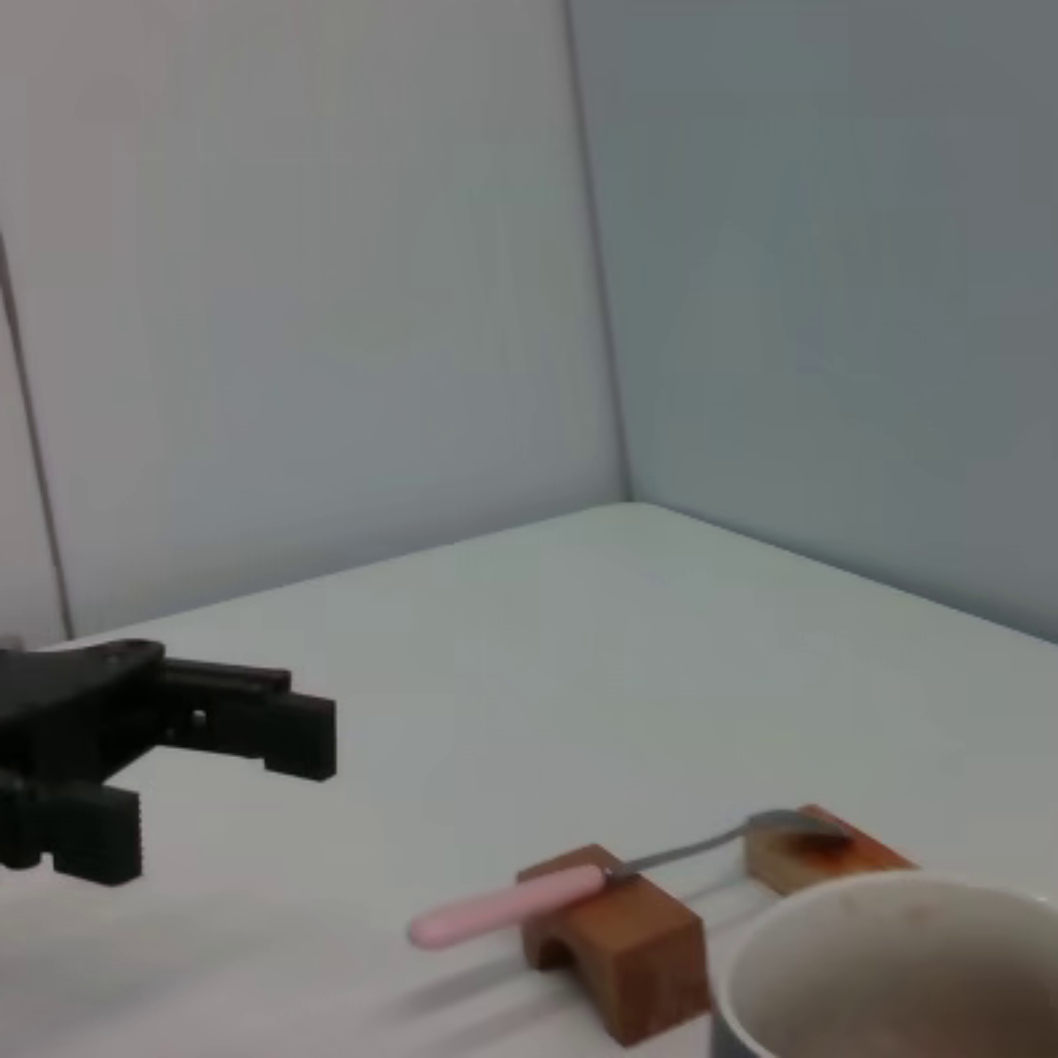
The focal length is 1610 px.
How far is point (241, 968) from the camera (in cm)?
51.2
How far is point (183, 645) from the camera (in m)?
0.830
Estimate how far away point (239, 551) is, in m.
0.910
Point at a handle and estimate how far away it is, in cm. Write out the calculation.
Pixel: (503, 909)
Edges: (408, 938), (604, 875)
Size in pixels = √((604 - 408)² + (938 - 875)²) = 206 px
Real size ≈ 6.0 cm
Depth = focal length · real size / size in pixels = 1610 · 6.0 / 206 = 46.9 cm
